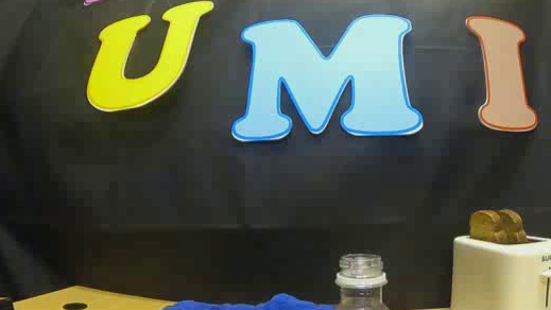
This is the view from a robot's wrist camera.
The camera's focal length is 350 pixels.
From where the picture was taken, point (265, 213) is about 0.64 m away.
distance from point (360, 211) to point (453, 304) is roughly 0.26 m
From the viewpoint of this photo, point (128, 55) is 0.77 m away.
